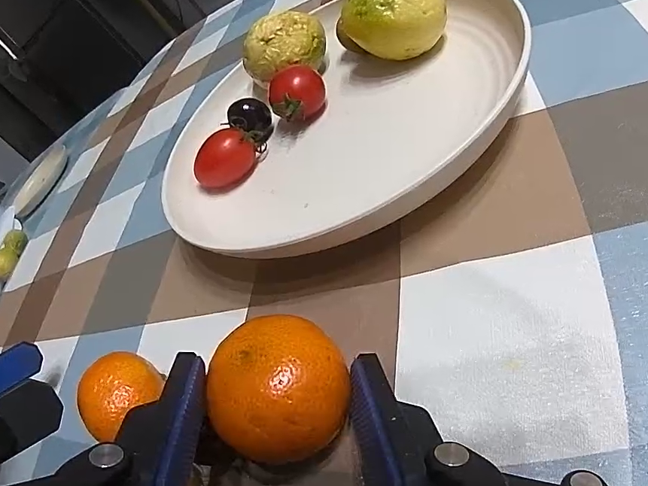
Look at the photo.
Operator: Which one is physically more compact, the red tomato at (298, 89) or the smooth yellow-green fruit at (394, 15)?
Robot: the red tomato
Operator: Taking the cream plate at (398, 130) as the fixed target, in which direction, right or left, must the red tomato at (298, 89) travel within the frame?
Robot: right
Operator: Considering the location of the smooth yellow-green fruit at (394, 15), what displacement along the camera's left/right, up/down and forward/back would the red tomato at (298, 89) need to reach it? (Unit: cm)
Robot: right 4.6 cm, up 2.9 cm, back 3.7 cm
